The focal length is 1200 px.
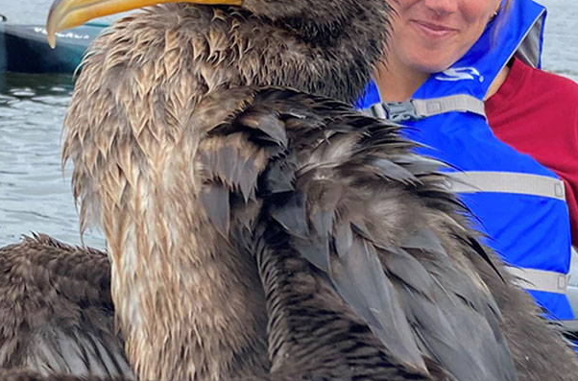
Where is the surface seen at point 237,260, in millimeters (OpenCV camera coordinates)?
(-85, 115, 1979)

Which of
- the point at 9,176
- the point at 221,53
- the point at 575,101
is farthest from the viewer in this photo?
the point at 9,176

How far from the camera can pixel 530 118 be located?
3.39m

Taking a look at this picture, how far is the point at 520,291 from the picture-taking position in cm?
215

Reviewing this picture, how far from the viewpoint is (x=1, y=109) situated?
12.6 metres

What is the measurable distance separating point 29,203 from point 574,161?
5.68m

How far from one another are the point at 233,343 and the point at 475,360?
0.41 m

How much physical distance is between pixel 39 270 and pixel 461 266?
0.78 metres

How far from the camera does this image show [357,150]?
198 centimetres

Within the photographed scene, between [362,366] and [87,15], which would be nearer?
[362,366]

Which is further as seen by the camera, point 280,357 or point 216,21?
point 216,21

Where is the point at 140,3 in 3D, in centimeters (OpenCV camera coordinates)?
(-27, -34, 217)

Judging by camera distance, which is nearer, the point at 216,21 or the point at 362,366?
the point at 362,366

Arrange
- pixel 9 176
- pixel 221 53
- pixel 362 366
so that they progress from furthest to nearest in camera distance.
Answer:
pixel 9 176
pixel 221 53
pixel 362 366

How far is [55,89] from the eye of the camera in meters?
14.2

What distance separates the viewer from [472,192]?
3.18m

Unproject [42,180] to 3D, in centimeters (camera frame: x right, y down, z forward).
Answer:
(-191, -7, 923)

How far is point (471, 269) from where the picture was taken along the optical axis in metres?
1.94

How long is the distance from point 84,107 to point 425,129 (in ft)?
4.42

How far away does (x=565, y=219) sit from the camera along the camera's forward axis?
3.21m

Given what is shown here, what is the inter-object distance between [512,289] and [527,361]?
0.41ft

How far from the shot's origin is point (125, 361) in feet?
7.22

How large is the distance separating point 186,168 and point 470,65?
1.56m
